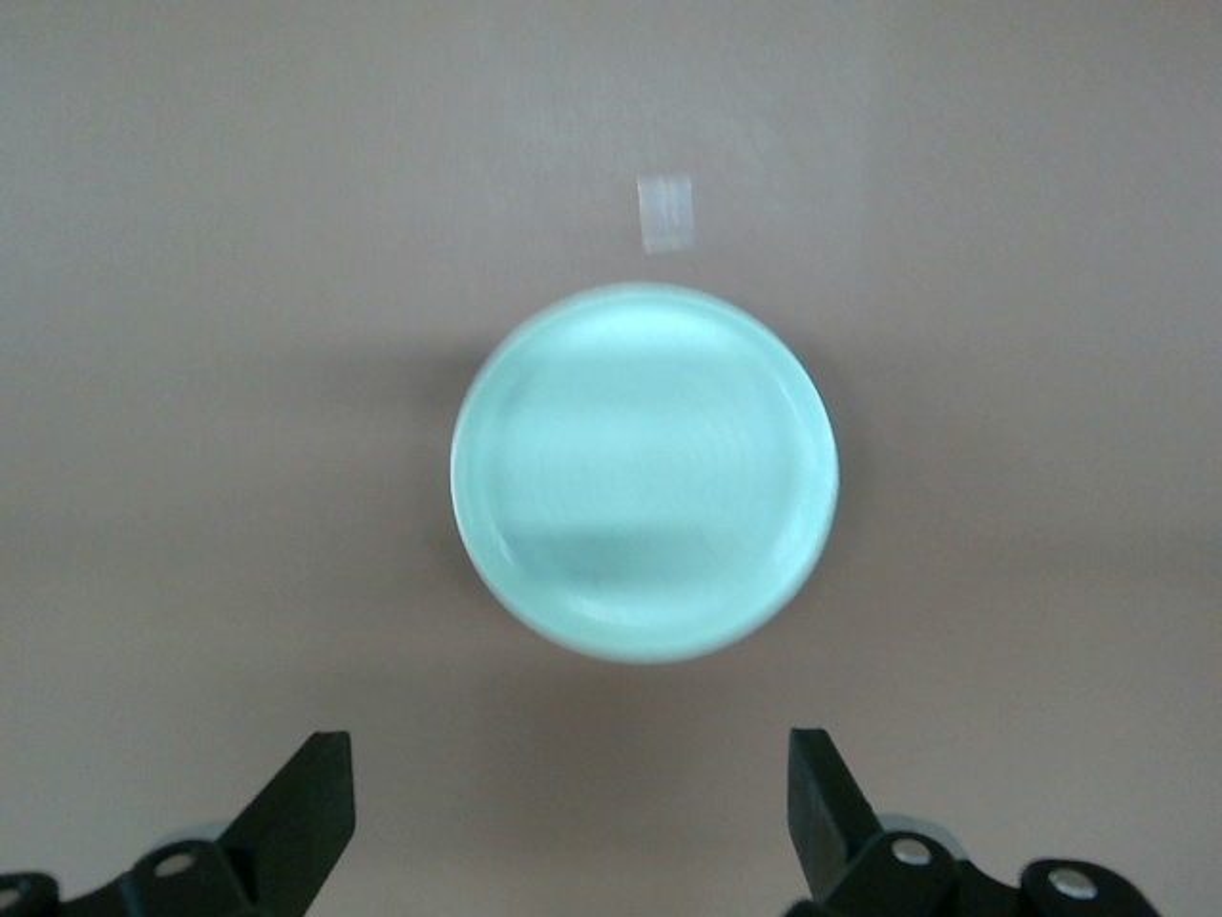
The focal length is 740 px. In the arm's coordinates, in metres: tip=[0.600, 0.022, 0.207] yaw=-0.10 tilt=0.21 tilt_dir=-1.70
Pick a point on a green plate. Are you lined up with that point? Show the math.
Green plate: pixel (642, 457)
Going straight down, the gripper lands at: (598, 465)
Gap right in the picture ≈ 0.022 m
Gap up in the picture ≈ 0.004 m
Picture right, in the arm's axes = (cos(yaw), sin(yaw)) = (cos(-0.10), sin(-0.10)) = (0.995, -0.100)
Picture up, in the arm's axes = (-sin(yaw), cos(yaw)) = (0.100, 0.995)
Move = gap right × picture right + gap up × picture up = 0.022 × (0.995, -0.100) + 0.004 × (0.100, 0.995) = (0.022, 0.002) m
Target = tip + move = (0.600, 0.022) + (0.022, 0.002) = (0.622, 0.024) m
Distance to move = √(0.022² + 0.002²) = 0.022 m
Lined up (within 0.02 m)? 0.022 ≥ 0.02, so no
